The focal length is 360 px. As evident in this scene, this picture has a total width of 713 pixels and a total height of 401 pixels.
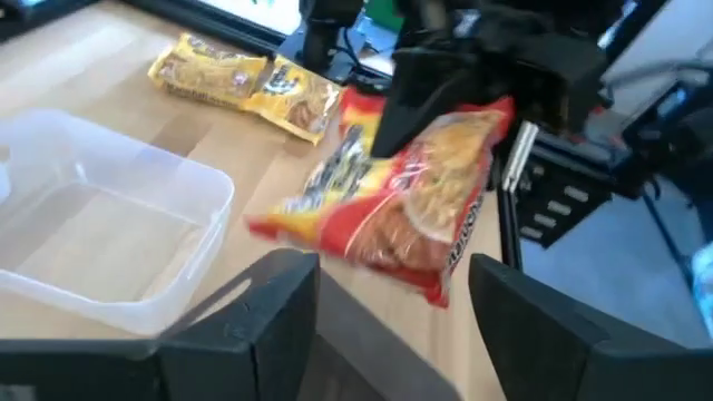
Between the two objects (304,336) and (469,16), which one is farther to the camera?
(469,16)

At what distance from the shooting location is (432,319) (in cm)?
39.2

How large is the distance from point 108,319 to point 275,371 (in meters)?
0.30

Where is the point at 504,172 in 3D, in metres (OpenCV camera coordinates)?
(0.239, -0.053, 0.595)

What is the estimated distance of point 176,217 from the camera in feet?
1.25

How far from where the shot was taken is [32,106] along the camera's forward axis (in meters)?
0.41

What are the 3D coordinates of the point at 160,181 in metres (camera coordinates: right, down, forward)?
(-0.202, -0.024, 0.364)

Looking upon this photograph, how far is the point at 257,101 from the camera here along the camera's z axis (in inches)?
19.51

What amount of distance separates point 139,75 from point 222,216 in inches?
12.58

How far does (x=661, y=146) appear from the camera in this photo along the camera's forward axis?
23.50 inches

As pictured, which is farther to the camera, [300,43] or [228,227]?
[300,43]

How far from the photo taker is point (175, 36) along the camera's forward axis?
584 mm

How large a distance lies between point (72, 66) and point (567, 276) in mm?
1934

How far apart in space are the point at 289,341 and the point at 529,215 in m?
0.75

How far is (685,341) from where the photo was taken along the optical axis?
168.7 cm

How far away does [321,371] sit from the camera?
1.090 ft
